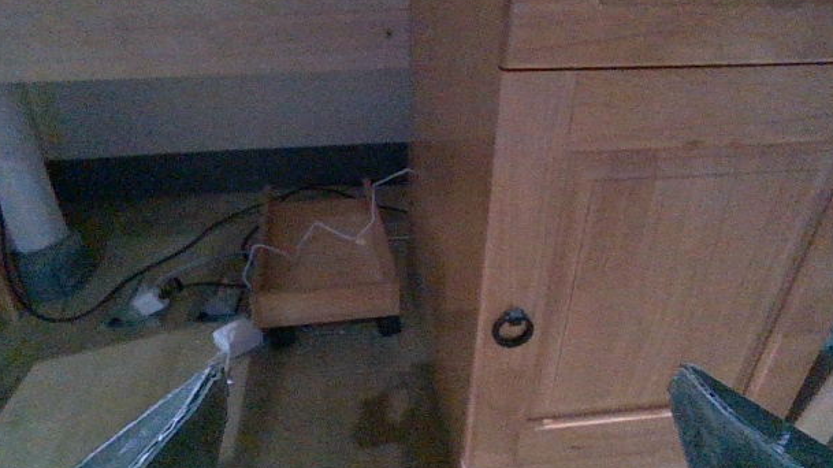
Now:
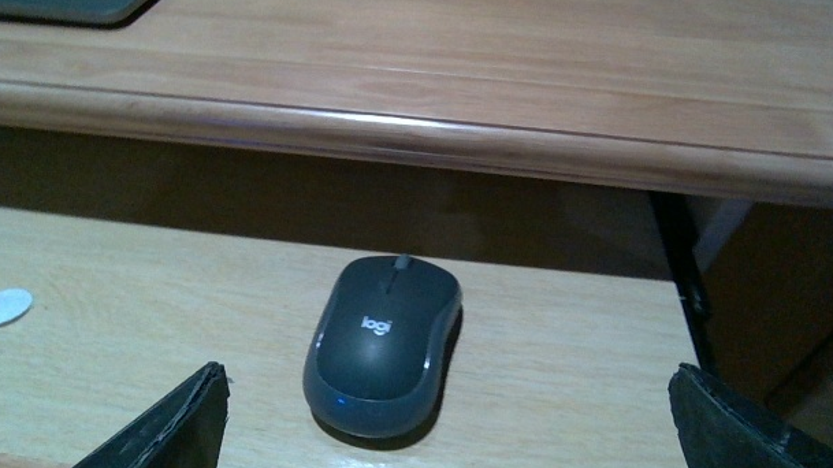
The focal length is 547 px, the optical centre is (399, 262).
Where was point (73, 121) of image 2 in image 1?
out of view
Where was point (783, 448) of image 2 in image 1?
on the gripper
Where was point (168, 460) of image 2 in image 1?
on the gripper
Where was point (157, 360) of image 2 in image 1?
out of view
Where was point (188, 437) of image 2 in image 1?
on the gripper
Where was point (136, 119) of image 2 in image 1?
out of view
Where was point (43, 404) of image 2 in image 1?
out of view
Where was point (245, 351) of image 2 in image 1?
out of view
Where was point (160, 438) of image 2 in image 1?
on the gripper
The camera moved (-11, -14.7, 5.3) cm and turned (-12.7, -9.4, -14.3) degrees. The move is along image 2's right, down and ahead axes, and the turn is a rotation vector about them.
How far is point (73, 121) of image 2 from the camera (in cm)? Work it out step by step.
Same point in image 1: out of view, so can't triangulate
Estimated depth ≈ 25.8 cm
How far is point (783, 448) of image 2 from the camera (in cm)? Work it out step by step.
Same point in image 1: it moves with the camera, so can't triangulate
Estimated depth ≈ 7.6 cm
